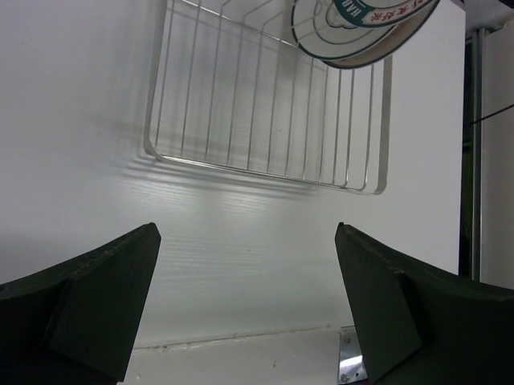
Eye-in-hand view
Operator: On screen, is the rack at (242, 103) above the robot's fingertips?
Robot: Yes.
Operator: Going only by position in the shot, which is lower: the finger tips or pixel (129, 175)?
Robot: The finger tips are lower in the shot.
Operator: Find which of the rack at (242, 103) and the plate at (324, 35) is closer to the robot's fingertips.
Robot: Go with the rack.
